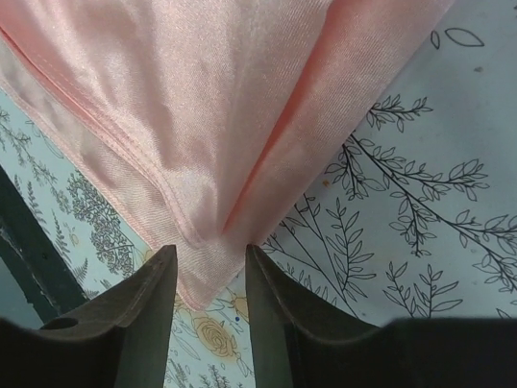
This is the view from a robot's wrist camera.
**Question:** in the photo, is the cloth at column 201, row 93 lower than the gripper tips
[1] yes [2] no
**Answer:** 2

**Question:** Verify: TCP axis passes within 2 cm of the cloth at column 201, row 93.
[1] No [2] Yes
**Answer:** 1

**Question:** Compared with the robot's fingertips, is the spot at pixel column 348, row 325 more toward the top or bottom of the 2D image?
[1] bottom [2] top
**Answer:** 1

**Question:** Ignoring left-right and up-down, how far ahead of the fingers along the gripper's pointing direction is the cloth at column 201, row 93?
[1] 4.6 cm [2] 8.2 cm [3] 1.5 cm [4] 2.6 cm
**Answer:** 1

